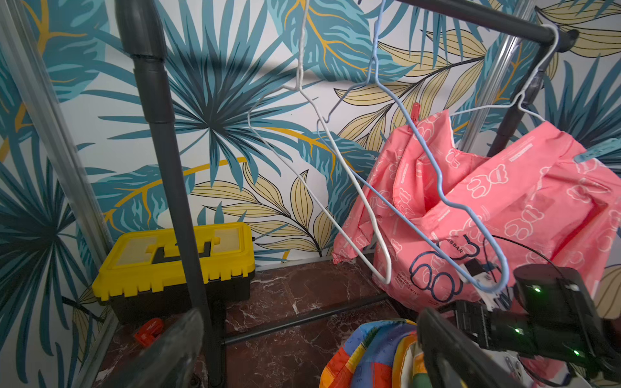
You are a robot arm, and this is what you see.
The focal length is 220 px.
> Between point <119, 293> and point <117, 212>, which is further from where the shot was taken?
It would be point <117, 212>.
> Which is closest to the camera between point <261, 229> and point <148, 270>?
Point <148, 270> is the nearer one.
> What depth would a depth sensor at the camera report for point <64, 114>?
Depth: 459 millimeters.
